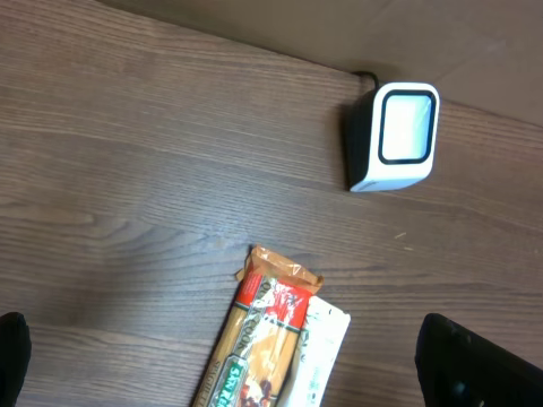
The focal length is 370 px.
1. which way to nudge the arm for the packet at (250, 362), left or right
right
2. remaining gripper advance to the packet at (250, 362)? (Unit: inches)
roughly 8.4 in
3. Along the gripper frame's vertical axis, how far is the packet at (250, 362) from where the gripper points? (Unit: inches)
down 10.2 in
